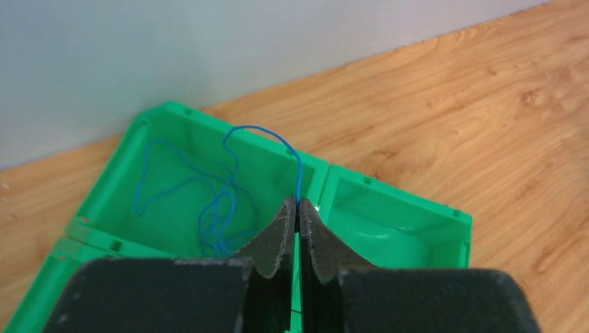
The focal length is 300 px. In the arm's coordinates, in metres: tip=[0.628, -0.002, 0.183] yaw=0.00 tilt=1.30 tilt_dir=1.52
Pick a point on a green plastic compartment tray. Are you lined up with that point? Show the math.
Green plastic compartment tray: pixel (70, 253)
Spot straight below the gripper: (265, 250)
Gap right in the picture ≈ -0.138 m
Gap up in the picture ≈ -0.018 m
Picture right, in the arm's axes = (cos(yaw), sin(yaw)) = (cos(0.00), sin(0.00)) = (1.000, 0.000)
Picture up, in the arm's axes = (-sin(yaw), cos(yaw)) = (0.000, 1.000)
Move = gap right * picture right + gap up * picture up = -0.138 * (1.000, 0.000) + (-0.018) * (0.000, 1.000) = (-0.138, -0.018) m
Goal = tip + move = (0.628, -0.002) + (-0.138, -0.018) = (0.490, -0.020) m
Length of the move = sqrt((-0.138)^2 + (-0.018)^2) = 0.139 m
Lined up (within 0.02 m)? 0.139 >= 0.02, so no
